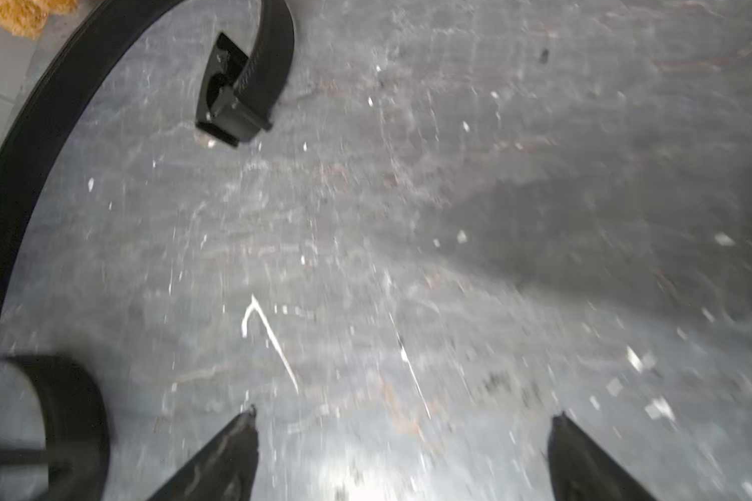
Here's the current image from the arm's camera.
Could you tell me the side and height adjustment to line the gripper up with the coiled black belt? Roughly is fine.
Left: 4 in / up: 3 in
